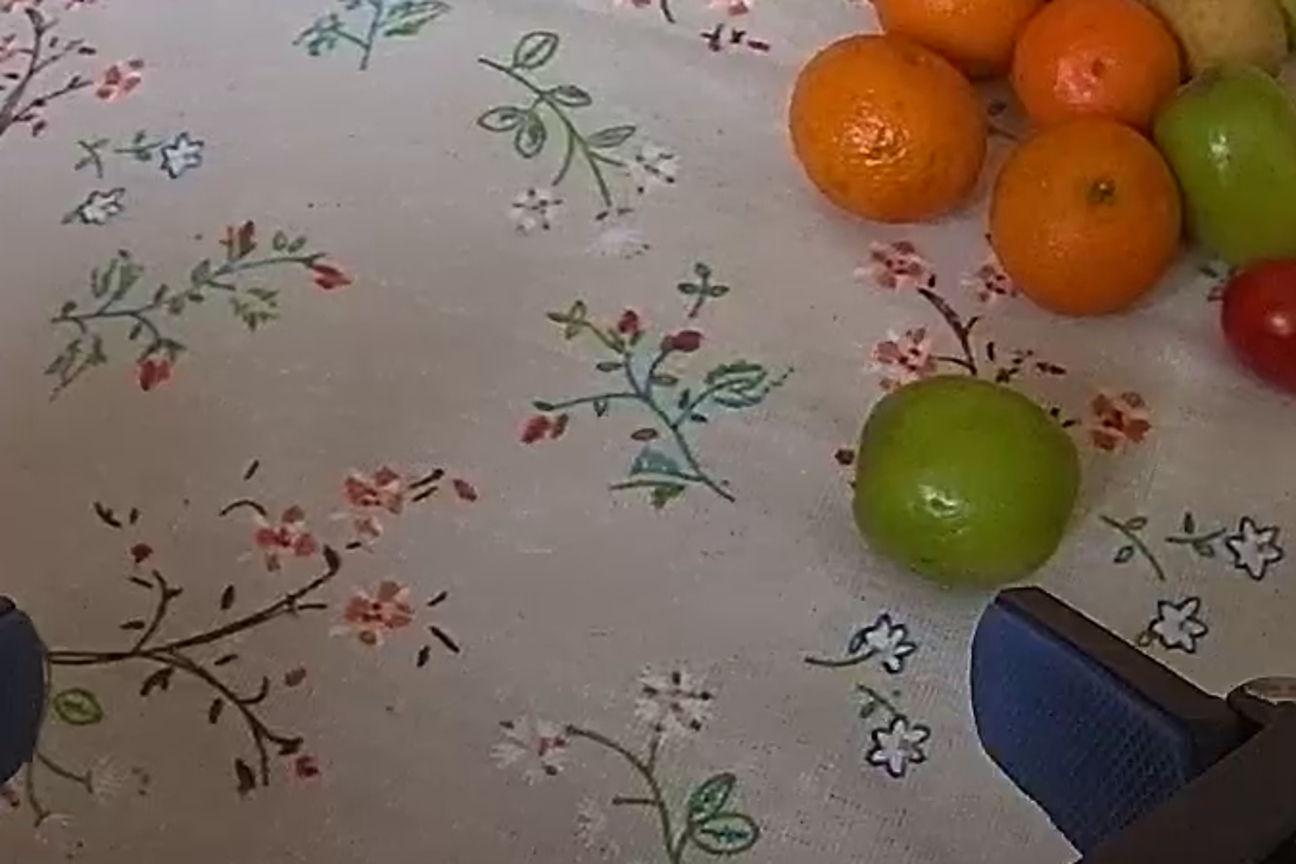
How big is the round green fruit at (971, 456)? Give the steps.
Real size ≈ 2.9 cm
Endpoints: (940, 581), (990, 382)
Size in the image = sqrt((990 - 940)^2 + (581 - 382)^2) = 205 px
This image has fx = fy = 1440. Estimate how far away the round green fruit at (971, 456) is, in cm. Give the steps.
Depth = focal length * real size / size in the image = 1440 * 2.9 / 205 = 20.4 cm
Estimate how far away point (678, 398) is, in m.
0.231
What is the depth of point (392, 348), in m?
0.244
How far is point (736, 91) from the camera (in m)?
0.268
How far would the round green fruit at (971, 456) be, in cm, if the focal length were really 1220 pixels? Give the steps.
Depth = focal length * real size / size in the image = 1220 * 2.9 / 205 = 17.3 cm
